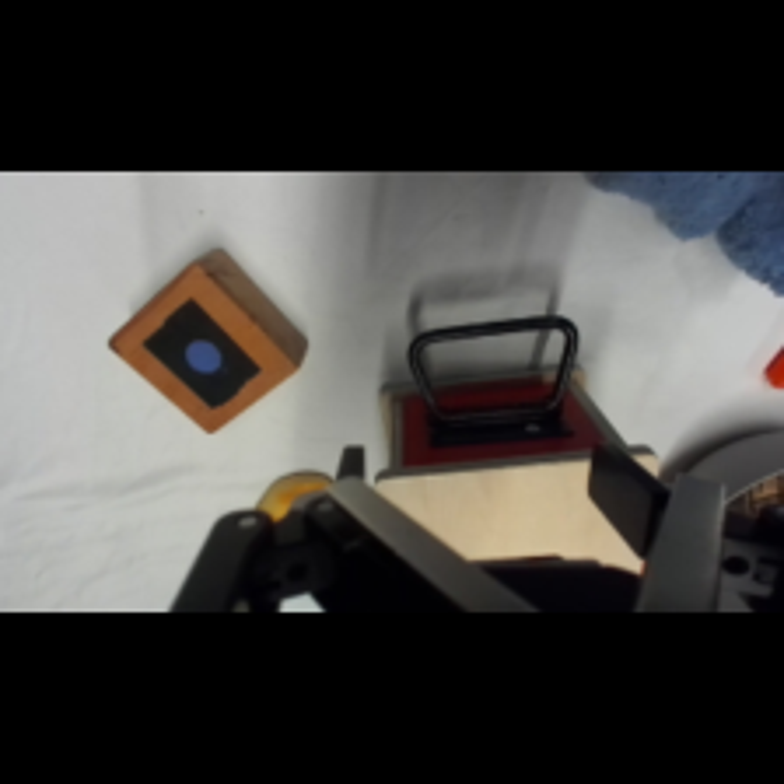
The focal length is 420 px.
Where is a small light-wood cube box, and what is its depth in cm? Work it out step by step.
Position in the image: (211, 341)
Opposite edges: (162, 391), (265, 296)
Size in pixels = sqrt((265 - 162)^2 + (391 - 296)^2) = 140 px
Physical size ≈ 9.6 cm
Depth = focal length * physical size / size in pixels = 420 * 9.6 / 140 = 28.8 cm
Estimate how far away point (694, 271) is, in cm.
28.9
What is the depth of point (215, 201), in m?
0.268
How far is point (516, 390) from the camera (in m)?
0.312
